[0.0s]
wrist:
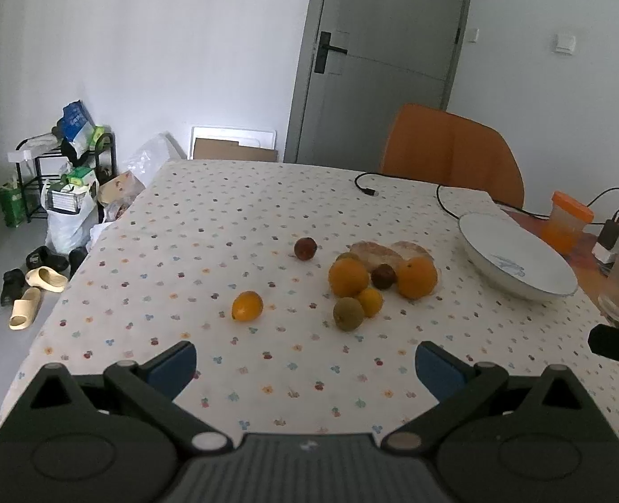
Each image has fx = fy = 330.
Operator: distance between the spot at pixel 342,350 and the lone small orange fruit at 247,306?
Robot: 8 cm
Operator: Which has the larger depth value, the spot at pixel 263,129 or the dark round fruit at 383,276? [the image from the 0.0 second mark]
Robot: the spot at pixel 263,129
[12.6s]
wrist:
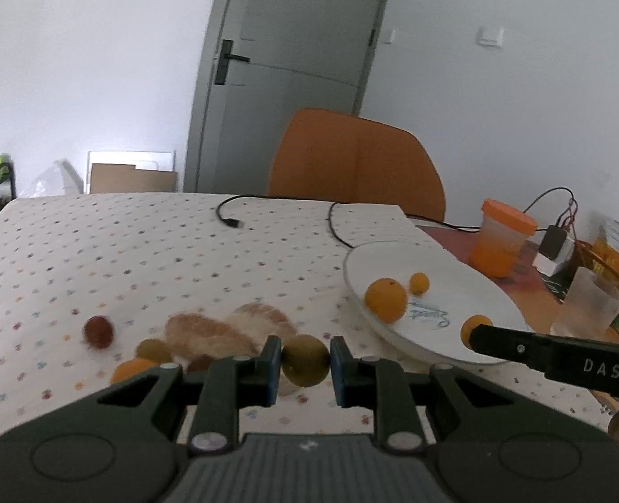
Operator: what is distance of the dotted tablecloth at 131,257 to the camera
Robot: 30 cm
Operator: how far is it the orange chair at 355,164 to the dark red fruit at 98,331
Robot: 69 cm
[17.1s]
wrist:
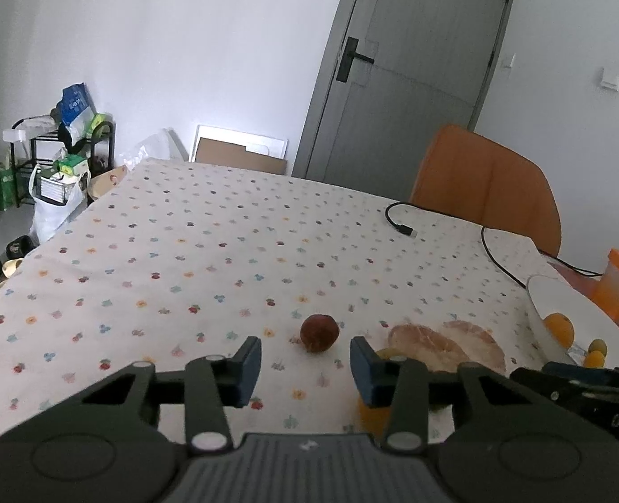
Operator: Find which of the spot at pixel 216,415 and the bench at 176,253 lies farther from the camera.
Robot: the bench at 176,253
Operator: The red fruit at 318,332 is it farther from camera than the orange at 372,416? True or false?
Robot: true
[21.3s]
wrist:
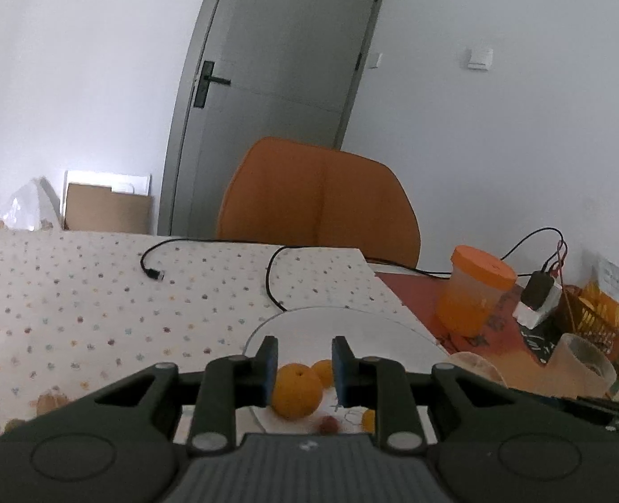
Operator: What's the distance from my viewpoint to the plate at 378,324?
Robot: 32 cm
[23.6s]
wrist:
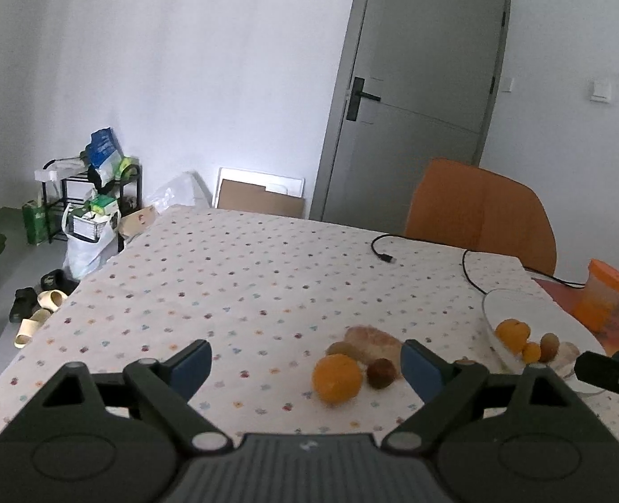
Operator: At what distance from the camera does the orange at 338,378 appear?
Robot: 23 cm
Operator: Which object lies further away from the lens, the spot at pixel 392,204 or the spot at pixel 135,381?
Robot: the spot at pixel 392,204
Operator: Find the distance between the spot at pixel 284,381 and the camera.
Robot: 25 cm
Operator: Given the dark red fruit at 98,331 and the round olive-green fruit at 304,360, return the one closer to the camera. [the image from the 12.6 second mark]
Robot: the round olive-green fruit
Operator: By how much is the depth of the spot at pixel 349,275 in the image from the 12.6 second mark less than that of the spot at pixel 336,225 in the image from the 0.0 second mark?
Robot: 14 cm
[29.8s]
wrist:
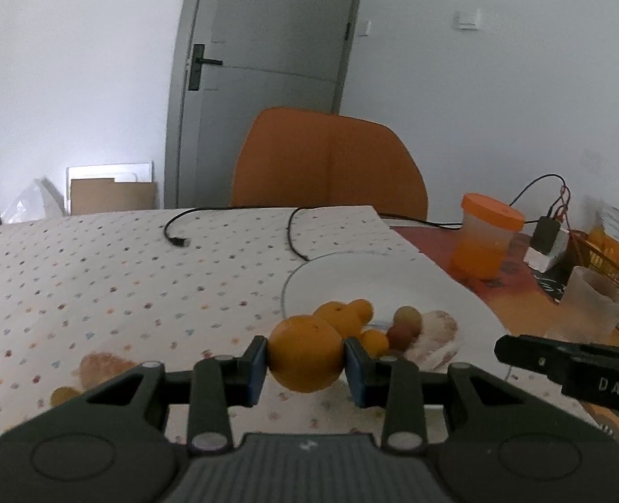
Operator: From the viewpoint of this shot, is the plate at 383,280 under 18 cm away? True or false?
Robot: false
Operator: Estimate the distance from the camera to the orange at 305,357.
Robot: 13 cm
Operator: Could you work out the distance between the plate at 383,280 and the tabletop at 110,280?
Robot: 28 cm
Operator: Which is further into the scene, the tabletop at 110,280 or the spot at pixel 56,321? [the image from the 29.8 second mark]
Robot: the tabletop at 110,280
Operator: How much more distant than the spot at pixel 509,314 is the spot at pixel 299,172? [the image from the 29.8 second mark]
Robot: 33 cm
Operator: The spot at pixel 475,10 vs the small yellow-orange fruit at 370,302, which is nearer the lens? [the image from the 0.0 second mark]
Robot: the small yellow-orange fruit at 370,302
